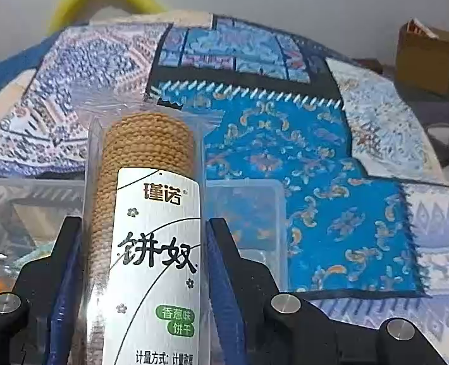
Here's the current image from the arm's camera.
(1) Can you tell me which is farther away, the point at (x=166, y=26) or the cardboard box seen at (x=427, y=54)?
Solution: The cardboard box seen at (x=427, y=54) is further.
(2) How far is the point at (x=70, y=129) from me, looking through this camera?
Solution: 40.5 centimetres or so.
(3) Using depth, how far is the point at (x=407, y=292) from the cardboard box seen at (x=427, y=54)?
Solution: My estimate is 102.9 centimetres.
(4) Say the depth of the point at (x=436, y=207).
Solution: Depth: 32.4 centimetres.
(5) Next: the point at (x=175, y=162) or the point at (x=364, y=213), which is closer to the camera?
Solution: Going with the point at (x=175, y=162).
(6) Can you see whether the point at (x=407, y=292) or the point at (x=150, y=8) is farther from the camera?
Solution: It would be the point at (x=150, y=8).
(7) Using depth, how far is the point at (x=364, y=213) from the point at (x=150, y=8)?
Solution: Roughly 110.8 centimetres in a straight line.
